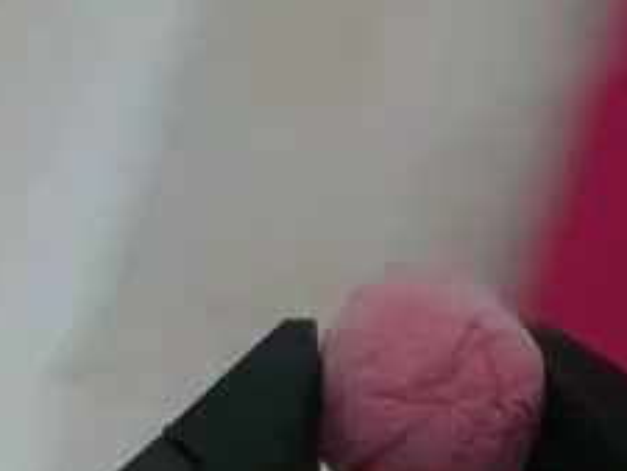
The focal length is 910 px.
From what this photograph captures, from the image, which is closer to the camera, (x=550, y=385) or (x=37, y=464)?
(x=550, y=385)

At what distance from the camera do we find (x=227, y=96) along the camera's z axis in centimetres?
21.0

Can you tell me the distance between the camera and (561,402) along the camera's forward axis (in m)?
0.087

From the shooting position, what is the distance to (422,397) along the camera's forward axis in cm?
8.7

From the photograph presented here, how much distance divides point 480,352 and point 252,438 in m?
0.026

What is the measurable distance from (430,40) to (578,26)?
3.4cm

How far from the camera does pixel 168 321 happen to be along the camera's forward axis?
213 millimetres

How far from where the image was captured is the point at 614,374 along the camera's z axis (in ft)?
0.291

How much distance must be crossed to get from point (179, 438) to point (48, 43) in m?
0.159

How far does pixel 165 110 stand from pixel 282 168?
3.1cm

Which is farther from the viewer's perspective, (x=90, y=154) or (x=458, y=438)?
(x=90, y=154)

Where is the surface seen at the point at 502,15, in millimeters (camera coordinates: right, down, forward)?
(44, -51, 204)

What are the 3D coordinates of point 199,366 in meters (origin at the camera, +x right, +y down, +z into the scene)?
(-0.026, 0.030, 0.212)

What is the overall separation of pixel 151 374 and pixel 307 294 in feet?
0.135

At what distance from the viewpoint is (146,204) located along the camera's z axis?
21.2 cm

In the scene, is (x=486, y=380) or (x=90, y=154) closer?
(x=486, y=380)

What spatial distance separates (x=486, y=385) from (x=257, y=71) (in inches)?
5.35

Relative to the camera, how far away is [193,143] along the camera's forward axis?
211 millimetres

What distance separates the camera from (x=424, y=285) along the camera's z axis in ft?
0.301

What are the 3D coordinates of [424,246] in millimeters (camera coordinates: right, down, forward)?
(26, 2, 207)

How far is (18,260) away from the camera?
8.47 inches
